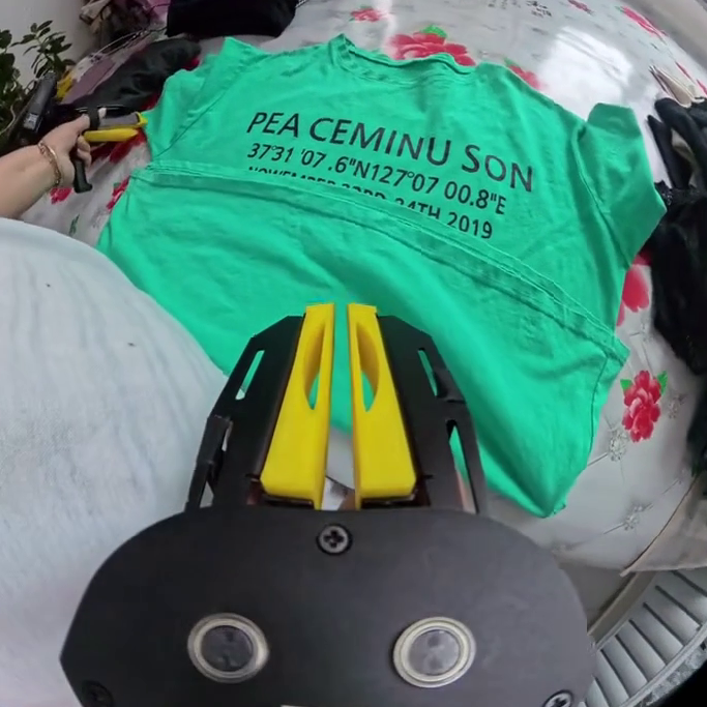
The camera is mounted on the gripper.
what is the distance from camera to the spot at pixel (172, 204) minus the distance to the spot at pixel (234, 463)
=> ~22.6 cm.
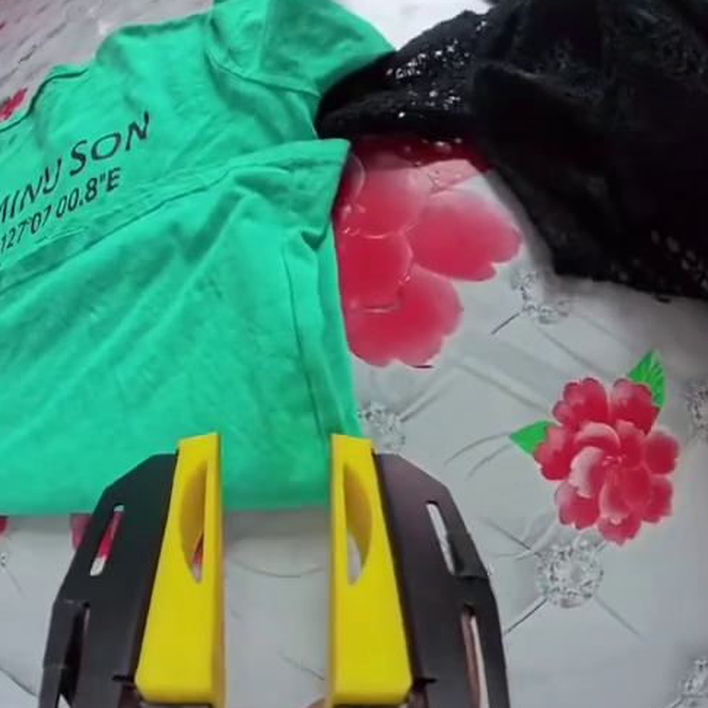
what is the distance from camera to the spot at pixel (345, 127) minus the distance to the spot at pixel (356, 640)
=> ~17.5 cm.
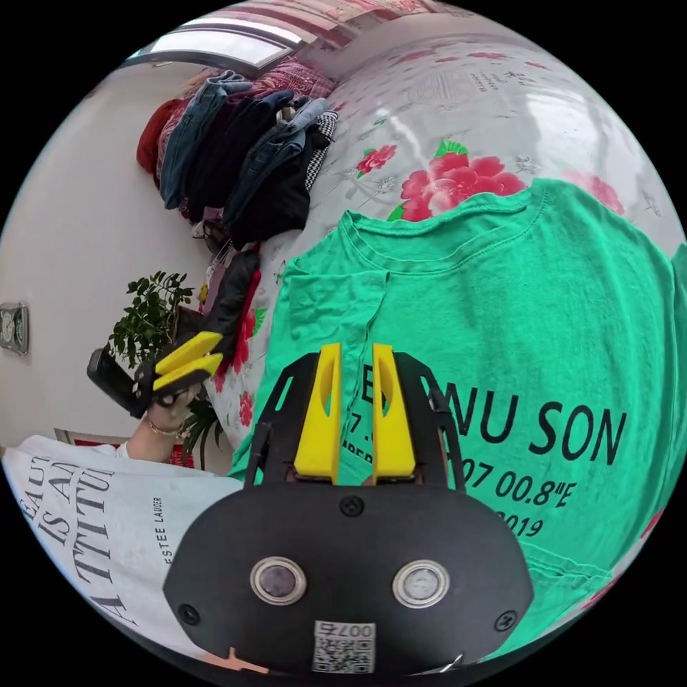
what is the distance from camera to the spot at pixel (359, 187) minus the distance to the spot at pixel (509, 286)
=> ~14.2 cm.
